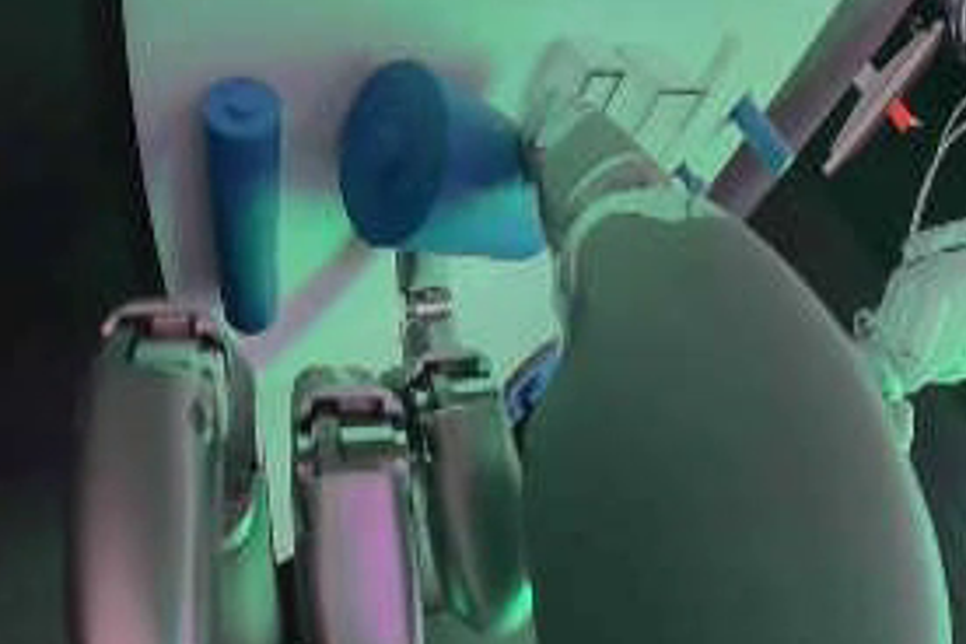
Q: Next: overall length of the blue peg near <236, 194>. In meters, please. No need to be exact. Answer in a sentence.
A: Judging from the image, the blue peg near <236, 194> is about 0.05 meters long.
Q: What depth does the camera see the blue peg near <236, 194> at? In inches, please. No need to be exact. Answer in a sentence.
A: The depth of the blue peg near <236, 194> is 3 inches.
